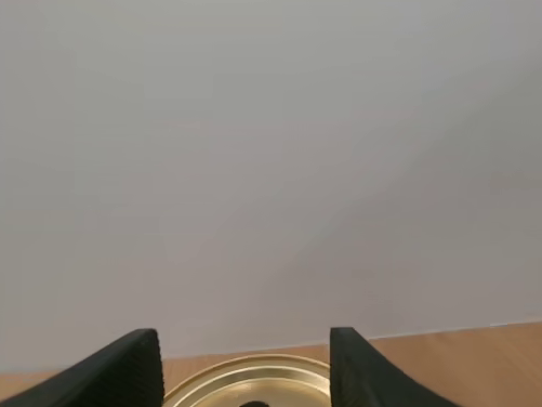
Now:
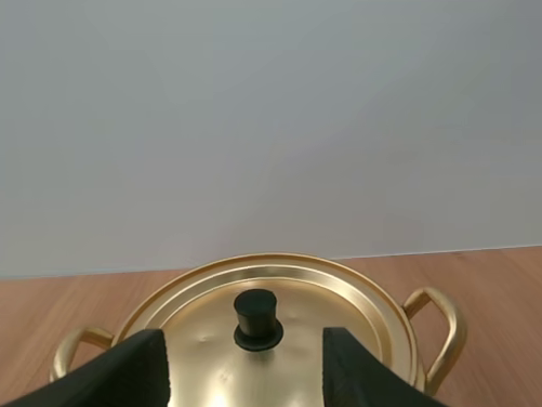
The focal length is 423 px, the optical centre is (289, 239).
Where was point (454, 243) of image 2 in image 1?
[435, 323]
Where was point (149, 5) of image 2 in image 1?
[153, 133]
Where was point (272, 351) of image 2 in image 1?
out of view
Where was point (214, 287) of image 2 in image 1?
[215, 390]
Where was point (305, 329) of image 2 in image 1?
out of view
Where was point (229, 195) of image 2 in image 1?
[225, 289]
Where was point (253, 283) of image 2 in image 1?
[251, 385]
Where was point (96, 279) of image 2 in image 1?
hidden
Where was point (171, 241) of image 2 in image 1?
[170, 333]
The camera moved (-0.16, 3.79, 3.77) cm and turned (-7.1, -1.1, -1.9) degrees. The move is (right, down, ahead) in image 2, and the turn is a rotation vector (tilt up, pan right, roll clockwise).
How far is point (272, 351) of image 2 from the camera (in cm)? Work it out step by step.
Same point in image 1: out of view, so can't triangulate
Depth by eye: about 21.5 cm
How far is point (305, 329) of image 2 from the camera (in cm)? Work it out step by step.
Same point in image 1: out of view, so can't triangulate
Depth by eye: about 23.1 cm
